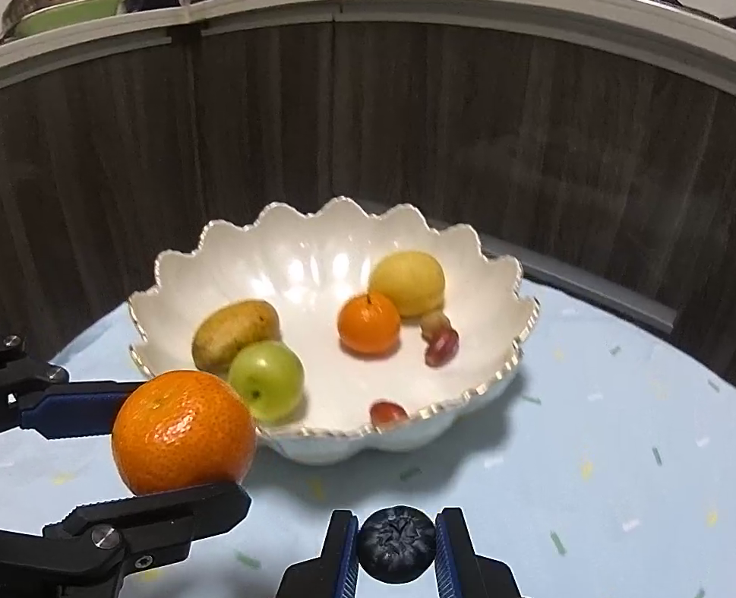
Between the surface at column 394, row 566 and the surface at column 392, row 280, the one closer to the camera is the surface at column 394, row 566.
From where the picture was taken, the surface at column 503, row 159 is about 61.2 centimeters away.
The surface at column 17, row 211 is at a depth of 66.3 centimeters.
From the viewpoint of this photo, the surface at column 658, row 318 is 55.4 centimeters away.
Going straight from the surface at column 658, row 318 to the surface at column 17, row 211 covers 104.2 centimeters.
